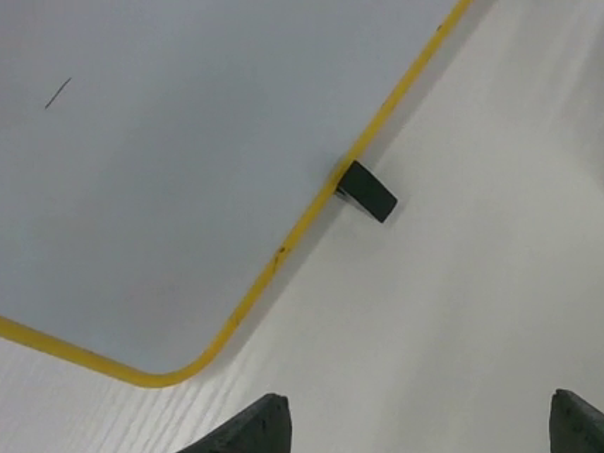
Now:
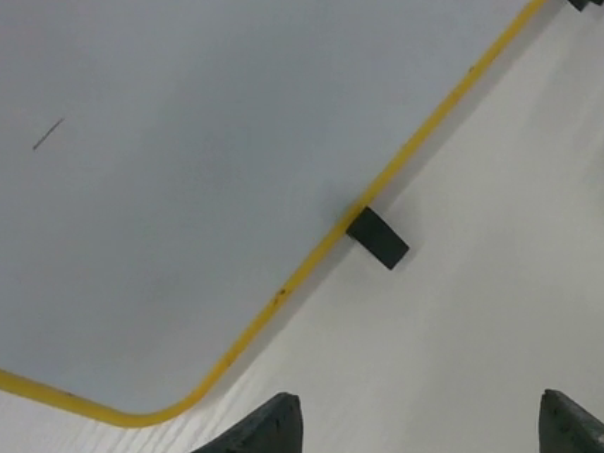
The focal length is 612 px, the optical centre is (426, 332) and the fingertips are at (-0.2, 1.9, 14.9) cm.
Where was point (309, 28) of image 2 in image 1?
out of view
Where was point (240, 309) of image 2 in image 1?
[244, 268]
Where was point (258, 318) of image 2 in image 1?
[262, 276]
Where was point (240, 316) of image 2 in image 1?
[245, 275]
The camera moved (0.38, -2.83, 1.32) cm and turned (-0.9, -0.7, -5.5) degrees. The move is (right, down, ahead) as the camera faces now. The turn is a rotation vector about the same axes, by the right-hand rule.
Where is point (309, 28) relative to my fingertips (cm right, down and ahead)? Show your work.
In image 1: out of view, so can't triangulate
Depth by eye ≈ 19.5 cm
Right of the camera = (x - centre x) × depth / focal length = (309 - 426) × 19.5 / 612 = -3.7 cm
Down from the camera = (y - centre y) × depth / focal length = (28 - 332) × 19.5 / 612 = -9.7 cm
From the fingertips = (right, down, depth) - fingertips = (-3.7, -9.7, 19.5) - (-0.2, 1.9, 14.9) = (-3.5, -11.6, 4.6) cm
Between the fingers? no
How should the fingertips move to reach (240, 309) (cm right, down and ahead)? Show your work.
In image 1: (244, 268)
Lens distortion: small
Without the rotation = (244, 268) rotated by (0.9, 0.7, 5.5) degrees = (259, 242)
Shift in y = 242 - 309 = -67 px
Pixels from centre = 242 - 332 = -90 px
Depth = (focal length × move down - pixels from centre × move ahead) / shift = (612 × (-2.83) - (-90) × 1.32) / (-67) = (-1731.96 - (-118.8)) / (-67) = -1613.16 / (-67) = 24.1 cm
Right of the camera = (x - centre x) × depth / focal length = (240 - 426) × 24.1 / 612 = -7.3 cm
Down from the camera = (y - centre y) × depth / focal length = (309 - 332) × 24.1 / 612 = -0.9 cm
From the fingertips = (right, down, depth) - fingertips = (-7.3, -0.9, 24.1) - (-0.2, 1.9, 14.9) = (-7.1, -2.8, 9.2) cm
Between the fingers? no
